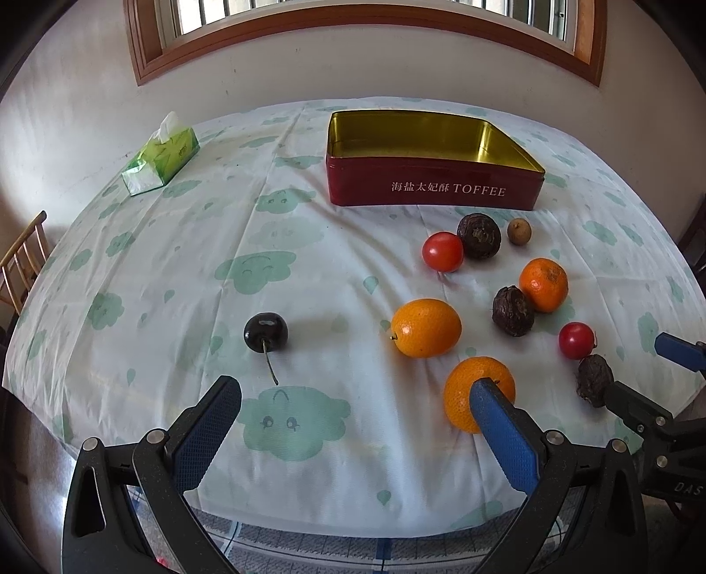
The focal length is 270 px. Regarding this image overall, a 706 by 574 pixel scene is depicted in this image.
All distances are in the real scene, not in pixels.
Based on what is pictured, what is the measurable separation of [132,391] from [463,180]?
1.118 feet

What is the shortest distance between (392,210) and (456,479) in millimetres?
225

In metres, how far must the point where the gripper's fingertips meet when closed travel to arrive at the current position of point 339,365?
0.032

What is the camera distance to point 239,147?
37.9 cm

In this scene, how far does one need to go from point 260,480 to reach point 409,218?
23.6 centimetres

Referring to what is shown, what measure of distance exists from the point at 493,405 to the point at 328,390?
0.310 ft

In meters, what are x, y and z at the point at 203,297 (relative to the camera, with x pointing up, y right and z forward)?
(0.001, -0.122, 0.195)

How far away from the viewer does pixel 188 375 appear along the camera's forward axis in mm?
157

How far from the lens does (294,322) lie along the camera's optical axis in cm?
17.9

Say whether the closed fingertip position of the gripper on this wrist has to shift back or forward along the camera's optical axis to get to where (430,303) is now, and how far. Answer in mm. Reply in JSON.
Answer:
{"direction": "forward", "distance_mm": 22}

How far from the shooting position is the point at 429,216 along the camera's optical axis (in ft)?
0.794

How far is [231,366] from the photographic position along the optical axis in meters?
0.161

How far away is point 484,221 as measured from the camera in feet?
0.638

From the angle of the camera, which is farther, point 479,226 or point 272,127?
point 272,127

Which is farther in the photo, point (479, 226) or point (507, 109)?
point (507, 109)

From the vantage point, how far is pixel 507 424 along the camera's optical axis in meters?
0.074

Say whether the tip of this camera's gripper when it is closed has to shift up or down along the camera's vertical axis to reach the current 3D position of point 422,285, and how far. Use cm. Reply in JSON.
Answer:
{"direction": "up", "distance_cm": 4.5}

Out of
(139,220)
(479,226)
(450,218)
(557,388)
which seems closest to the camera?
(557,388)

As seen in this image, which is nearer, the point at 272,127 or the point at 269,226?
the point at 269,226

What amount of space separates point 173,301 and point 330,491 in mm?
189

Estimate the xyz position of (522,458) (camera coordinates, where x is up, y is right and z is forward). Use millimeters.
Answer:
(-49, 51, 61)

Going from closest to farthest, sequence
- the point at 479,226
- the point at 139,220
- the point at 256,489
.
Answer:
1. the point at 256,489
2. the point at 479,226
3. the point at 139,220

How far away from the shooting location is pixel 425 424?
0.447 feet

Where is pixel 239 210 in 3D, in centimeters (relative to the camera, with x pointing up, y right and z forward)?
(9.5, -12.4, 26.2)

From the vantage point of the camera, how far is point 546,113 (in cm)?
56.1

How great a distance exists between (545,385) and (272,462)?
17.8 centimetres

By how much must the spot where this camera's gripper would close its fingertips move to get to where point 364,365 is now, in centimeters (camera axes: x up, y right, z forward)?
(-0.5, 0.6, 2.9)
